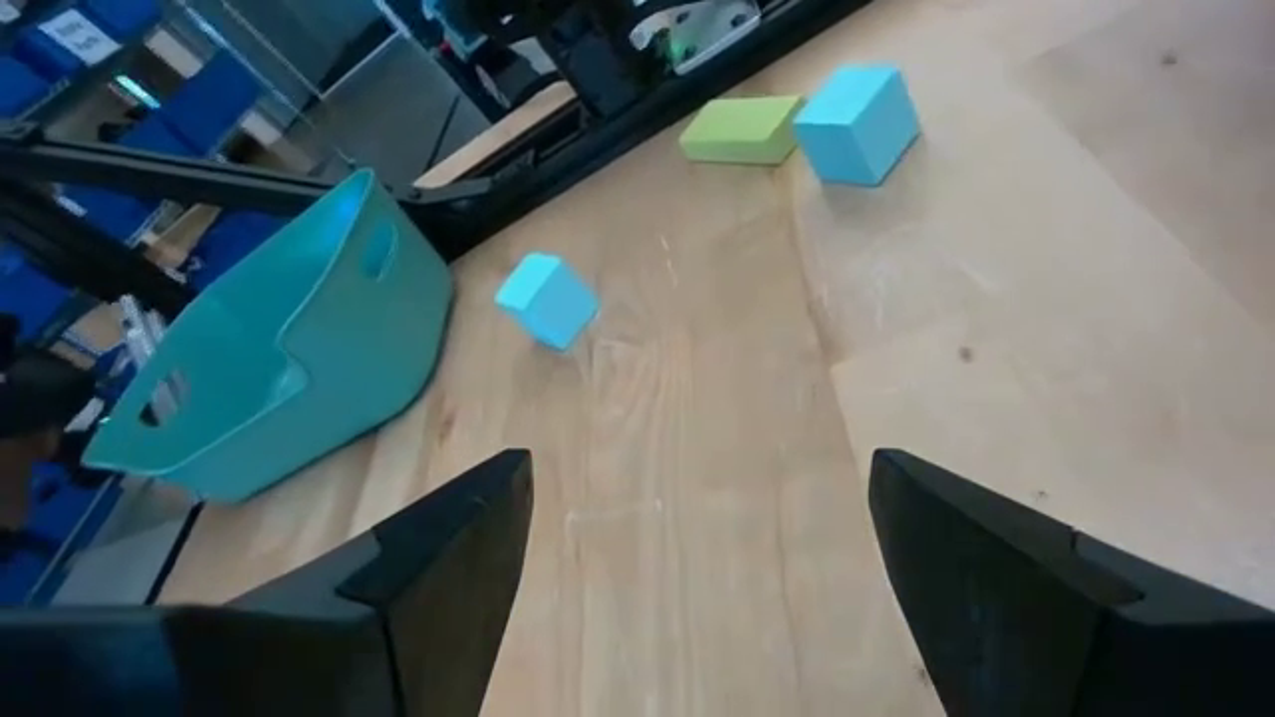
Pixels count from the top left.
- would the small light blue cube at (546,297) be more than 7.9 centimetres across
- no
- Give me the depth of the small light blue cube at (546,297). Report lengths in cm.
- 27.9 centimetres
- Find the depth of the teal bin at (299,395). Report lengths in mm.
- 313 millimetres
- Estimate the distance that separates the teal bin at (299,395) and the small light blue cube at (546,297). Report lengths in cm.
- 13.6 centimetres
